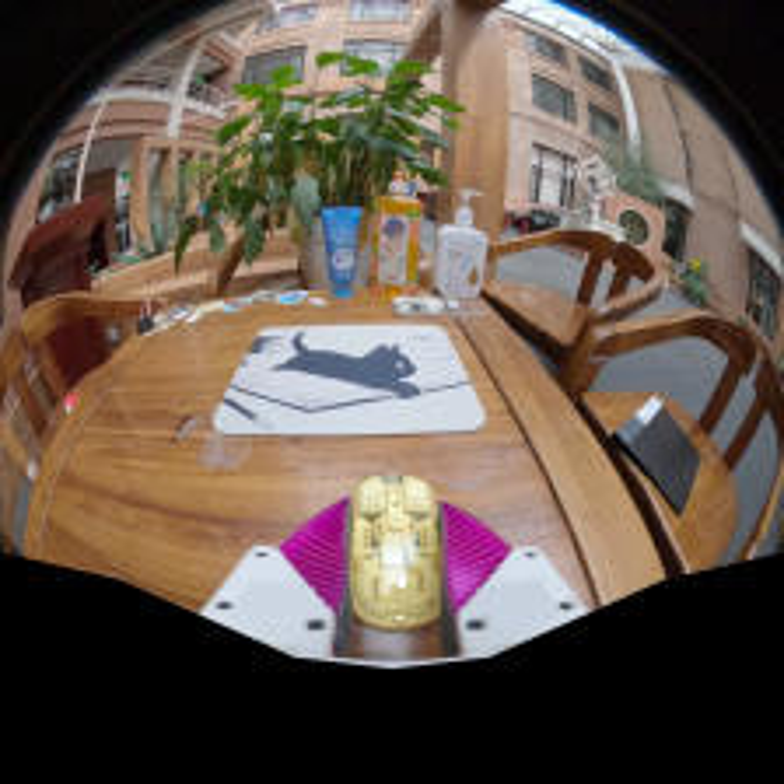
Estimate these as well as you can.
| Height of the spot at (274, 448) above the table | 0.000 m |
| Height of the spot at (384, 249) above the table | 0.085 m |
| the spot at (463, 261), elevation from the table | 0.071 m |
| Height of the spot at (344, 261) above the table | 0.063 m |
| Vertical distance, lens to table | 0.190 m |
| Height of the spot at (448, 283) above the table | 0.029 m |
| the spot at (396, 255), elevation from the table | 0.076 m |
